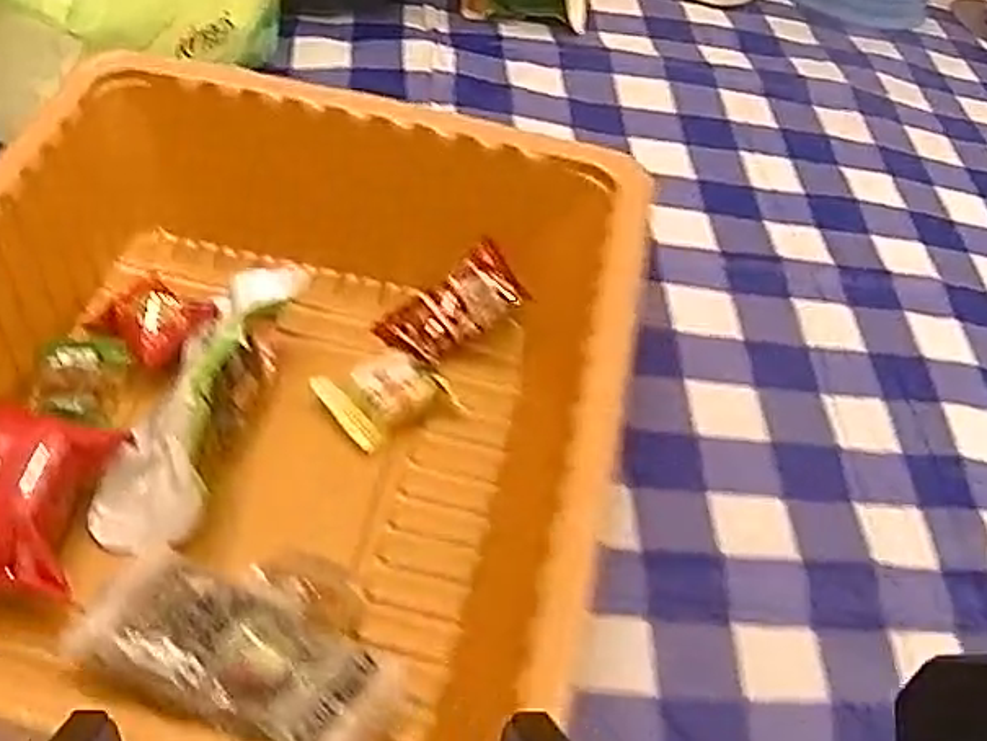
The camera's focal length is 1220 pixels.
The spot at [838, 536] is 0 millimeters above the table.
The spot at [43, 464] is 30 millimeters above the table.
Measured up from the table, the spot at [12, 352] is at 18 millimeters.
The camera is 294 millimeters above the table.
